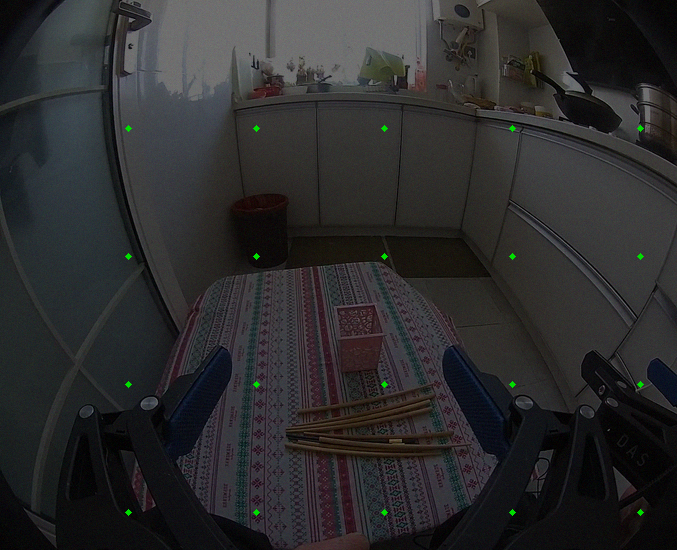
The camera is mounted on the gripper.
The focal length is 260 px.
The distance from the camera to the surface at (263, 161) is 115.7 centimeters.
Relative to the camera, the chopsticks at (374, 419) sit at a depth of 36.3 centimeters.
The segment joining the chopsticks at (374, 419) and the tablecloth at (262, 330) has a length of 29.6 centimeters.
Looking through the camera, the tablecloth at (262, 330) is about 53.2 centimeters away.
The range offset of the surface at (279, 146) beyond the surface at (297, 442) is 78.6 centimeters.
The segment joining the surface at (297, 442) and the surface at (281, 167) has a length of 117.5 centimeters.
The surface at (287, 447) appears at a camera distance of 32.5 centimeters.
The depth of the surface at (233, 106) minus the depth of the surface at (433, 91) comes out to -36.9 centimeters.
